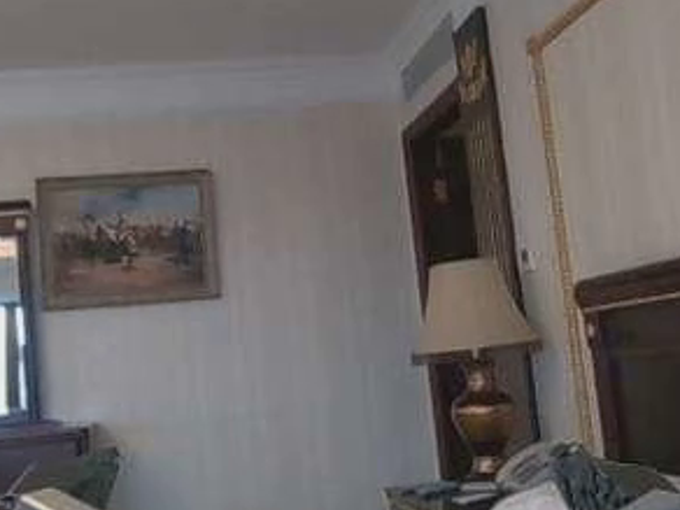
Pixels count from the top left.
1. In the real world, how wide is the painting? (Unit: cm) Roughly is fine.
77
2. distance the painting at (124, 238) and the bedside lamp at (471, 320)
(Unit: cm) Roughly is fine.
186
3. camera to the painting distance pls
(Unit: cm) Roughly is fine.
416
